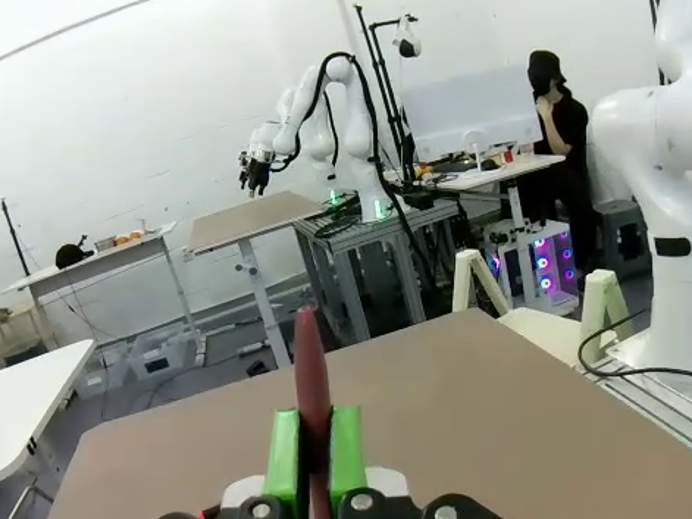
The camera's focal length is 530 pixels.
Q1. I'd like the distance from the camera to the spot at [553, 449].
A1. 42.0 cm.

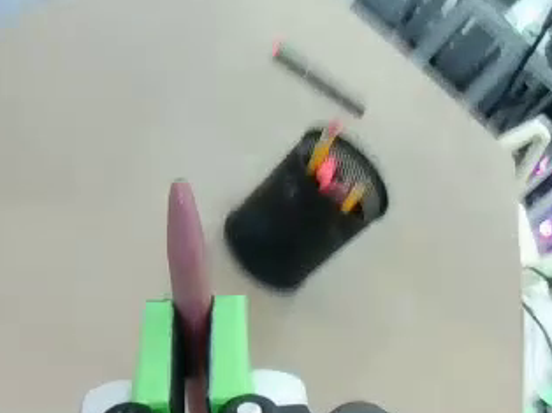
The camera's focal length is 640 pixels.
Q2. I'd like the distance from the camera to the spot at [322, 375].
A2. 46.2 cm.

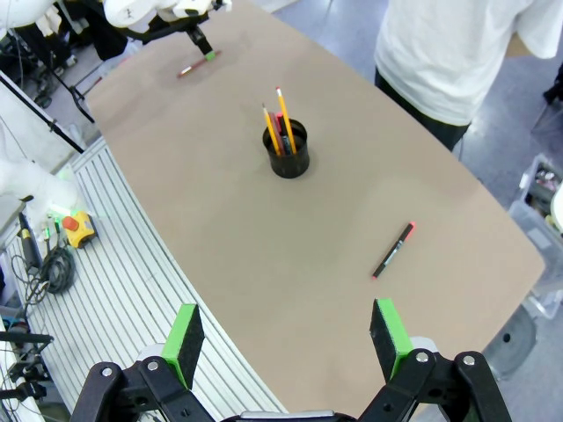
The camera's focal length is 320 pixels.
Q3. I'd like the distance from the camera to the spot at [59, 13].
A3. 121.0 cm.

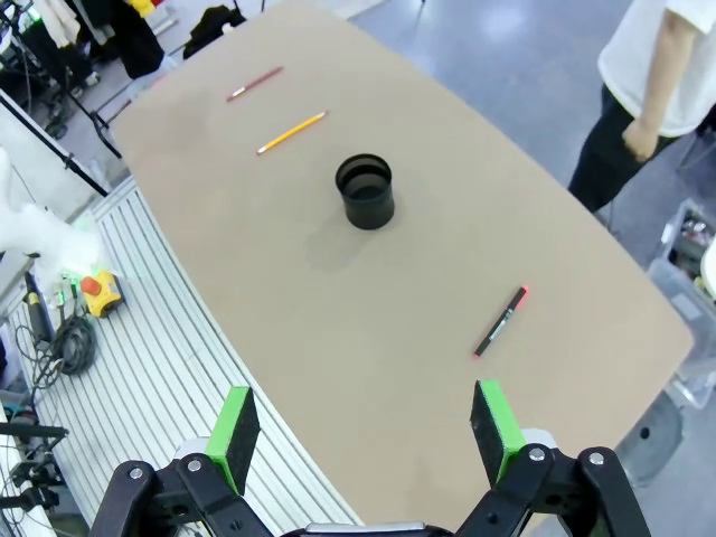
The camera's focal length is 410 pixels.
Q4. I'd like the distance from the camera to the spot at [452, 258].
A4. 62.4 cm.

